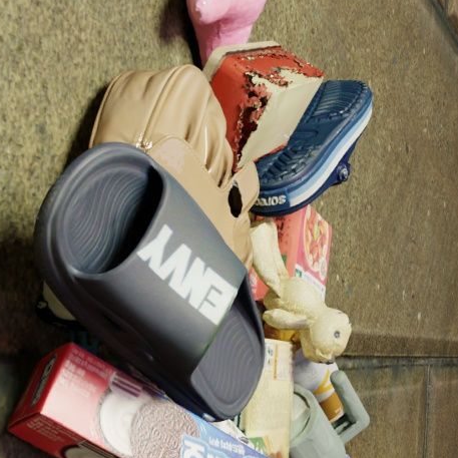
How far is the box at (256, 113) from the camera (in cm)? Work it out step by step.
Edge pixels: (220, 47), (257, 161)
Physical span ≈ 10.6 cm
Apparent span = √((257 - 220)² + (161 - 47)²) = 120 px
Focal length ≈ 920 px
Distance = focal length × physical span / apparent span = 920 × 10.6 / 120 = 81.3 cm
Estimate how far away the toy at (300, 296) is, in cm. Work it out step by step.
Edge pixels: (250, 231), (344, 349)
Physical span ≈ 14.8 cm
Apparent span = √((344 - 250)² + (349 - 231)²) = 151 px
Distance = focal length × physical span / apparent span = 920 × 14.8 / 151 = 90.2 cm
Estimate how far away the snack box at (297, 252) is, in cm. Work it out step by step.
Edge pixels: (259, 216), (259, 301)
Physical span ≈ 9.3 cm
Apparent span = 301 - 216 = 85 px
Distance = focal length × physical span / apparent span = 920 × 9.3 / 85 = 100.7 cm
